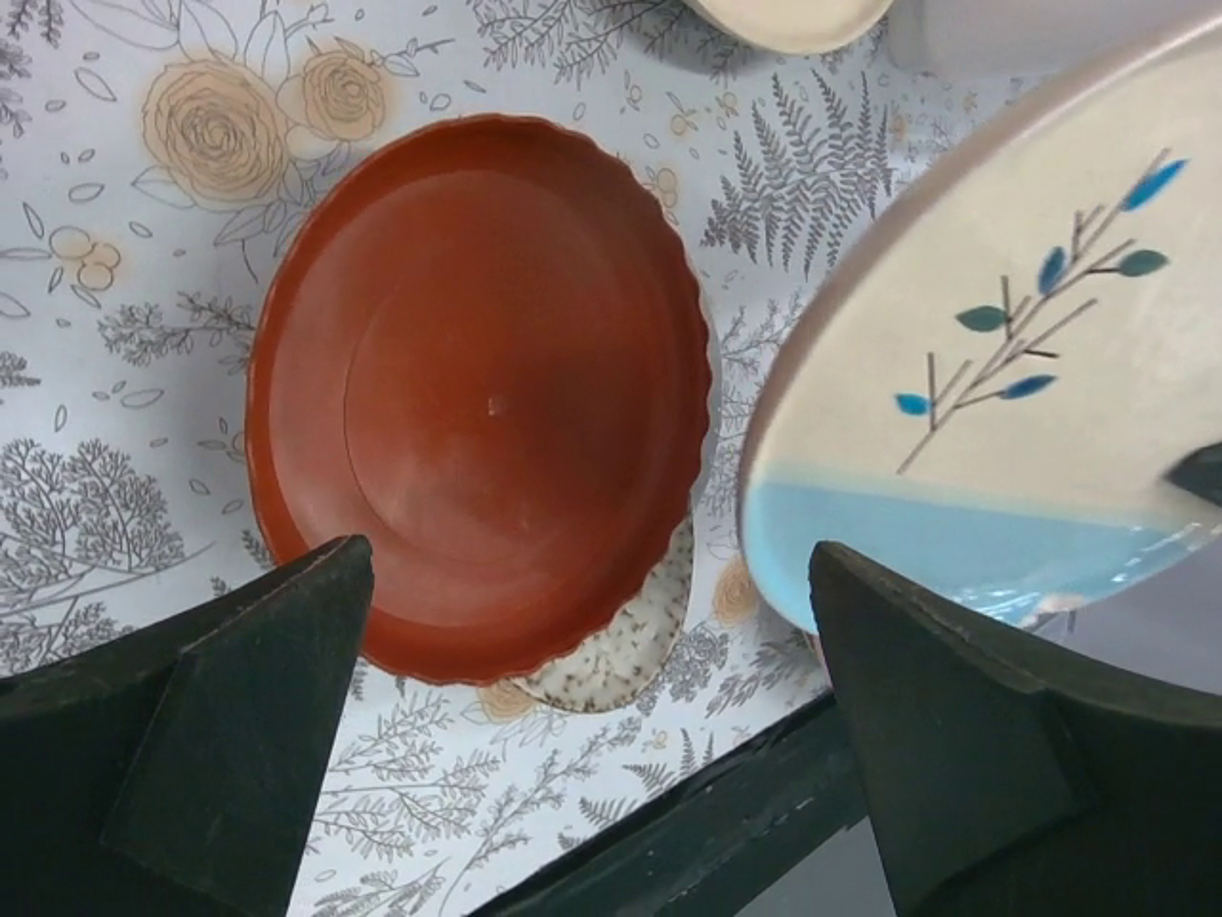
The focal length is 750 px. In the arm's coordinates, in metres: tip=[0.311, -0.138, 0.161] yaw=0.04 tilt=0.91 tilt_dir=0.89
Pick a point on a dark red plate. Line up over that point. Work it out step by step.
Dark red plate: pixel (478, 396)
Spot straight below the gripper: (368, 461)
Gap right in the image ≈ 0.040 m
Gap up in the image ≈ 0.016 m
Image right, in the arm's axes = (cos(yaw), sin(yaw)) = (cos(0.04), sin(0.04)) = (0.999, 0.040)
Image up, in the arm's axes = (-sin(yaw), cos(yaw)) = (-0.040, 0.999)
Move = gap right * image right + gap up * image up = 0.040 * (0.999, 0.040) + 0.016 * (-0.040, 0.999) = (0.039, 0.018) m
Target = tip + move = (0.311, -0.138) + (0.039, 0.018) = (0.350, -0.120) m
Distance to move = sqrt(0.039^2 + 0.018^2) = 0.043 m
Lined up before the move (within 0.02 m)? 0.043 >= 0.02, so no
